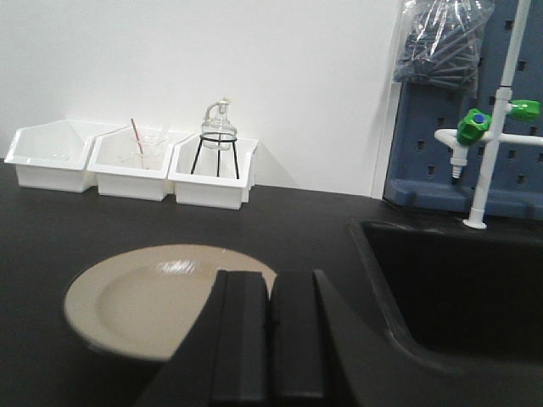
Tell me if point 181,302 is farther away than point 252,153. no
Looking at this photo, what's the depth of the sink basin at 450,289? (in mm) 832
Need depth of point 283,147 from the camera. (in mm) 1028
